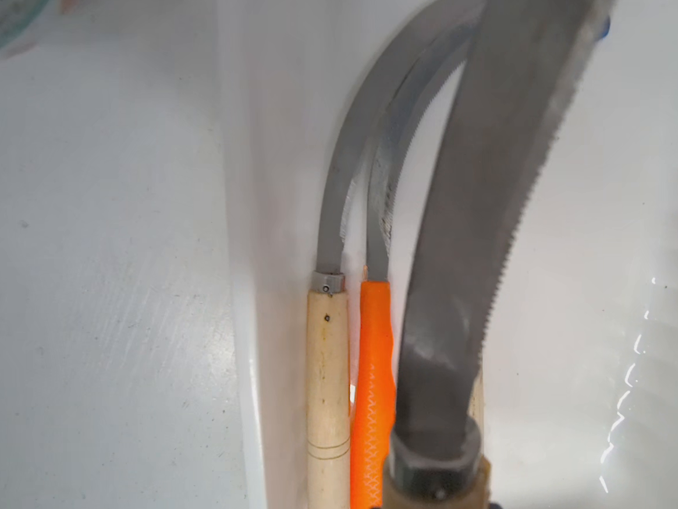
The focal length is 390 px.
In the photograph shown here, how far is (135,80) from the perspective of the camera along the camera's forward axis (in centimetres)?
19.8

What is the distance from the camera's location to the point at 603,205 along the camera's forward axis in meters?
0.209

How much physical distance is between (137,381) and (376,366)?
128 mm

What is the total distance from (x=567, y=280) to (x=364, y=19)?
6.75 inches

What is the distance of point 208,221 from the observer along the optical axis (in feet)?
0.692

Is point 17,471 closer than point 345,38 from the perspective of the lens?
No

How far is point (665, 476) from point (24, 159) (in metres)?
0.377

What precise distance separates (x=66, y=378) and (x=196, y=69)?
15.9cm

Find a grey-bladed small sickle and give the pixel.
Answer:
(505, 176)

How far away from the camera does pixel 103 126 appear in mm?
203

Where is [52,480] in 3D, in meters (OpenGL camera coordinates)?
(-0.153, -0.117, -0.234)

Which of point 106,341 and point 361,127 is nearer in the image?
point 361,127

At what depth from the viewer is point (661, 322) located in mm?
211

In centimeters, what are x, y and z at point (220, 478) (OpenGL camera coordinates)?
(-6.8, -12.6, -23.7)

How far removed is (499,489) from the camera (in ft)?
0.786

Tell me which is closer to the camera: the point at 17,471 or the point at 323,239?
the point at 323,239

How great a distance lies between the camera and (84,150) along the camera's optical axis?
0.672 feet

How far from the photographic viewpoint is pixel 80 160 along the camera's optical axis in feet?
0.675
